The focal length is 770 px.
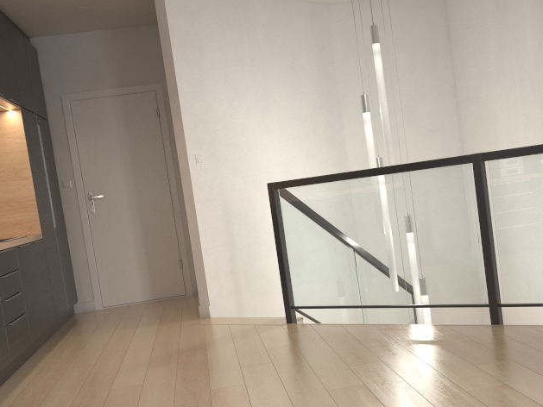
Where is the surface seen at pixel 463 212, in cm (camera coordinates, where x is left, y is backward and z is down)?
(-113, -449, 5)

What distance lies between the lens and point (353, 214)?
497cm

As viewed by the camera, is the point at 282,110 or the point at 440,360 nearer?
the point at 440,360

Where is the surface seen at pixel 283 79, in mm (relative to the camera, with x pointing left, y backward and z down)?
(-113, -7143, -1137)

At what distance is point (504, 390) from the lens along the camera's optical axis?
10.3ft

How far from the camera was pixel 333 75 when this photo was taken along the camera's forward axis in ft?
25.6

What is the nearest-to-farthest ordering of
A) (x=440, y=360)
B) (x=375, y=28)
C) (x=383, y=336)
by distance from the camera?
(x=440, y=360) → (x=383, y=336) → (x=375, y=28)

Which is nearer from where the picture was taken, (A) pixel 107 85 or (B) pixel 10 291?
(B) pixel 10 291

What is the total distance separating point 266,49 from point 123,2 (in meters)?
1.30

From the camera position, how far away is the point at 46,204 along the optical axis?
6.74 meters

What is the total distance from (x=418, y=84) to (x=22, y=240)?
430 cm

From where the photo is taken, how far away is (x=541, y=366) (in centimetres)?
340

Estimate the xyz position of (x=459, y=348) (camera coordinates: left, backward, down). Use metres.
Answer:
(-0.99, -3.95, 0.76)

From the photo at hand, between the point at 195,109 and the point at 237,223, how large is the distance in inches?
40.0

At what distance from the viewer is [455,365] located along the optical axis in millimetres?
3642

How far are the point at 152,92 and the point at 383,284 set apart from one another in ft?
12.2

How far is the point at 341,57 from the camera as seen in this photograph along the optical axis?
7831mm

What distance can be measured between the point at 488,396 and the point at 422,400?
0.27 metres

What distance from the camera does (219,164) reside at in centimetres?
637

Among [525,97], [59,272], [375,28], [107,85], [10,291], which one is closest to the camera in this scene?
[10,291]

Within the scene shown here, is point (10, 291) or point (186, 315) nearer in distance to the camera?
point (10, 291)

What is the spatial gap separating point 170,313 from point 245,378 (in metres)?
2.79

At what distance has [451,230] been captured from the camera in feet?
14.9
